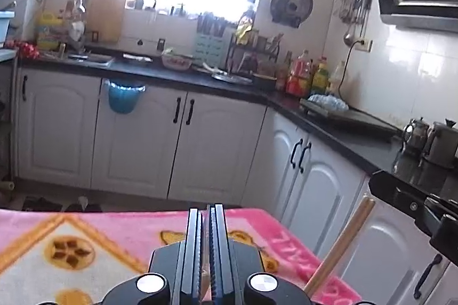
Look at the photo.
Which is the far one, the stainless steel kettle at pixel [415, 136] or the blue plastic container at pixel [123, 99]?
The blue plastic container.

